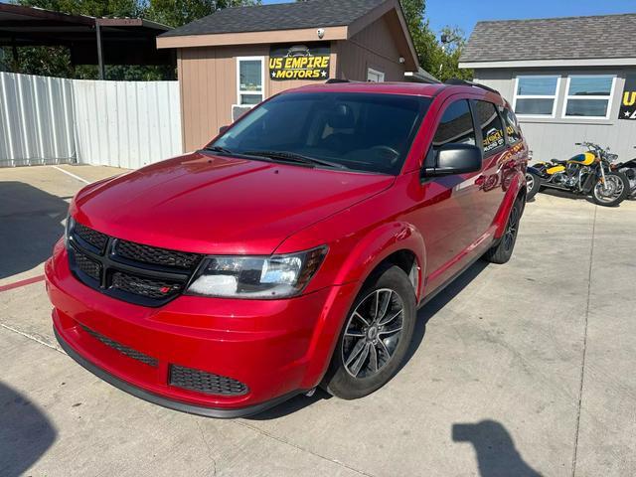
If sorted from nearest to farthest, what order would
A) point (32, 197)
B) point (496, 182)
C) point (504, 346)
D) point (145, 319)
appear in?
point (145, 319) < point (504, 346) < point (496, 182) < point (32, 197)

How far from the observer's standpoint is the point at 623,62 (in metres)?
11.3

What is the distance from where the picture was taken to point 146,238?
223 centimetres

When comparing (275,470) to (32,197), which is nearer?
(275,470)

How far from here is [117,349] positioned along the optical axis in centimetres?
242

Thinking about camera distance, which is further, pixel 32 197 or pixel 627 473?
pixel 32 197

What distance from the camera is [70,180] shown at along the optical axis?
9.69m

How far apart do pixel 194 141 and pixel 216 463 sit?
976 centimetres

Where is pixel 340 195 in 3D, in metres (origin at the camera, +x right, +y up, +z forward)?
(0.12, 0.22, 2.57)

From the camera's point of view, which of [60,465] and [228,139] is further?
[228,139]

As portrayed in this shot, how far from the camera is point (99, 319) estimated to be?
7.57ft

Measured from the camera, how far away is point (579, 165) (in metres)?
10.2

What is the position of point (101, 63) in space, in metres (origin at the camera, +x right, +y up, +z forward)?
(-5.42, 4.40, 12.42)

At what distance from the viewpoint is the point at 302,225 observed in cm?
225

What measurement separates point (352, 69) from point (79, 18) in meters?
6.93

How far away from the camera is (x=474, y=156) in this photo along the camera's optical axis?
311cm

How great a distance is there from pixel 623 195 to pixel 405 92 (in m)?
8.07

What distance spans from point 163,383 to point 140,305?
0.37m

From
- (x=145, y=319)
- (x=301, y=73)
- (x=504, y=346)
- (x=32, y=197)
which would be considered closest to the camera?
(x=145, y=319)

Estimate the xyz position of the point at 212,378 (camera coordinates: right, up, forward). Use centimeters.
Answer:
(-47, -62, 221)

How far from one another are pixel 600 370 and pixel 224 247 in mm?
2740

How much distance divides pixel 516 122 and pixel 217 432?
4.65m

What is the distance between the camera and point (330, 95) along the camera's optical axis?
3.80m
